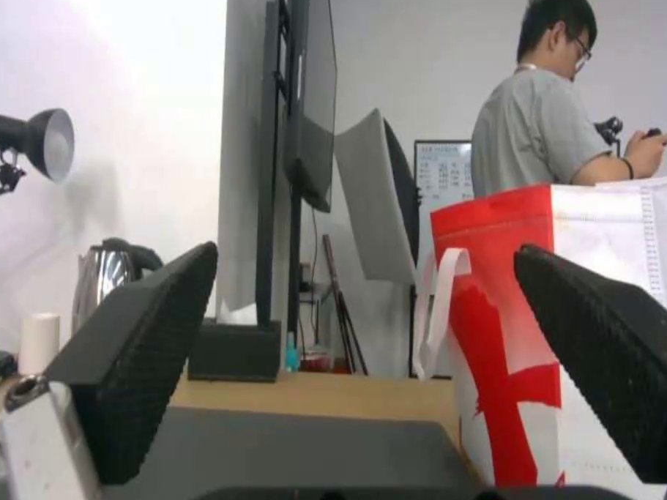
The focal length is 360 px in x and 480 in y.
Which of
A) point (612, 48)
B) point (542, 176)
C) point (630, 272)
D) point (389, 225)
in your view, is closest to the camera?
point (630, 272)

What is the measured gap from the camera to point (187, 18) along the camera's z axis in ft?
3.120

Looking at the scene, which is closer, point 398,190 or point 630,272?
point 630,272

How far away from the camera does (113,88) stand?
0.962m

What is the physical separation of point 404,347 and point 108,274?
2.499 metres

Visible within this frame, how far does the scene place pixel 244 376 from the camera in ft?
2.693

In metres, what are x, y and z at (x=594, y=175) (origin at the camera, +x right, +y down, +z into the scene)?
(0.707, -0.151, 0.959)

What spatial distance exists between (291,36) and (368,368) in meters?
2.450

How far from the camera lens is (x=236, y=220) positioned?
1.055m

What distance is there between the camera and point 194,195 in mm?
942

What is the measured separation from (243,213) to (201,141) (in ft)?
0.709

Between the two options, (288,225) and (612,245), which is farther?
(288,225)

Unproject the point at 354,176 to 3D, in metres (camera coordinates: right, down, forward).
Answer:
(0.119, -0.299, 1.966)

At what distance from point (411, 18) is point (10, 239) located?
2924 mm

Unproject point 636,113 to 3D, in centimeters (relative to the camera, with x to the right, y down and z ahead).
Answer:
(233.2, -78.4, 272.4)

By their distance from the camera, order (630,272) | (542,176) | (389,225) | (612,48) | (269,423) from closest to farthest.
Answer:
1. (630,272)
2. (269,423)
3. (542,176)
4. (389,225)
5. (612,48)

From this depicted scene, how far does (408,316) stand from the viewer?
298.2 centimetres

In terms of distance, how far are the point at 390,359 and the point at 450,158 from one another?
51.59 inches

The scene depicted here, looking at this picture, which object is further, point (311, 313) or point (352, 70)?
point (352, 70)

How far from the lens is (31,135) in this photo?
753 mm

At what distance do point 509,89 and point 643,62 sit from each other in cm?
251.4

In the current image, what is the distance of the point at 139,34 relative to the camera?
95.9cm

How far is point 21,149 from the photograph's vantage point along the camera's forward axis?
769mm
